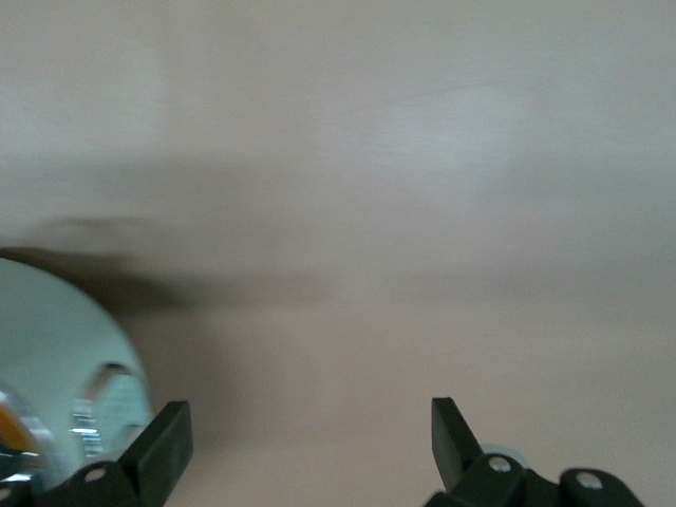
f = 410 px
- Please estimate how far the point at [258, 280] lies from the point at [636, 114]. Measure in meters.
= 0.354
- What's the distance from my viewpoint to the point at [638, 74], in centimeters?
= 34.0
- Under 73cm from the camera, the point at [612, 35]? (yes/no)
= yes
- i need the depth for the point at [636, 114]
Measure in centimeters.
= 34.8
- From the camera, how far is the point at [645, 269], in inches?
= 15.2
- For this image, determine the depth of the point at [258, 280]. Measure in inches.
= 13.8
